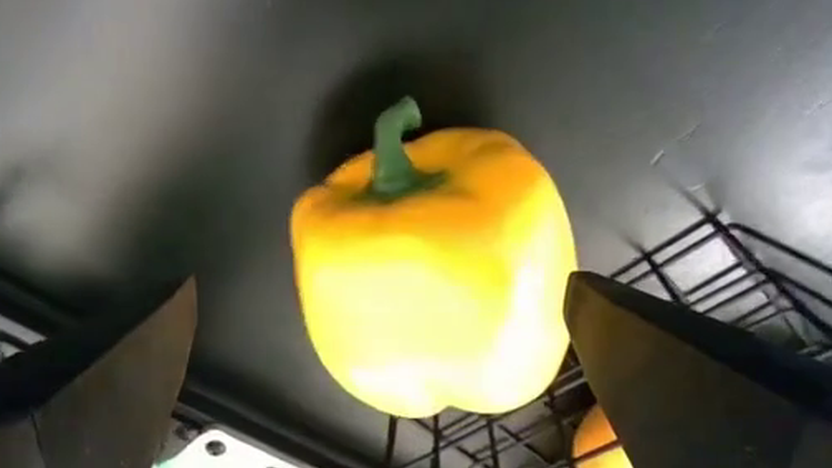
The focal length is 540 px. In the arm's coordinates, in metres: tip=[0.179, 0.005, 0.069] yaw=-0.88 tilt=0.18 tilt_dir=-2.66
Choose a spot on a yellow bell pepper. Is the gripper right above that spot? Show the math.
Yellow bell pepper: at (432, 238)
Where the gripper would land: (392, 234)
Offset right in the picture ≈ 0.010 m
Offset up in the picture ≈ 0.001 m
Picture right, in the arm's axes = (cos(yaw), sin(yaw)) = (cos(-0.88), sin(-0.88)) = (0.637, -0.771)
Picture up, in the arm's axes = (-sin(yaw), cos(yaw)) = (0.771, 0.637)
Move = offset right × picture right + offset up × picture up = 0.010 × (0.637, -0.771) + 0.001 × (0.771, 0.637) = (0.007, -0.007) m
New position = tip + move = (0.179, 0.005) + (0.007, -0.007) = (0.186, -0.002) m
Distance to move = √(0.007² + (-0.007)²) = 0.010 m
Lined up (within 0.02 m)? 0.010 < 0.02, so yes
